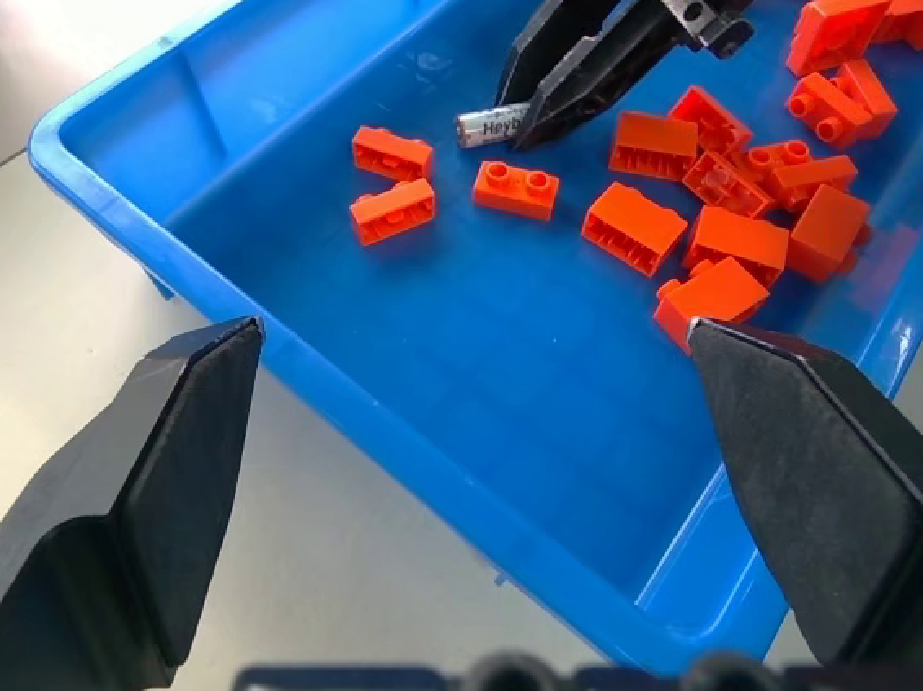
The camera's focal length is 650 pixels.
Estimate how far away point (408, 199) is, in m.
0.225
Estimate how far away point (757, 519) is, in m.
0.081
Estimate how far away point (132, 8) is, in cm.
31.0
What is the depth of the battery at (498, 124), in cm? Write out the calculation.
Actual size: about 2.6 cm
Opposite edges: (457, 133), (522, 120)
Size in the image = sqrt((522 - 457)^2 + (133 - 120)^2) = 66 px
Distance = focal length * actual size / size in the image = 650 * 2.6 / 66 = 25.6 cm
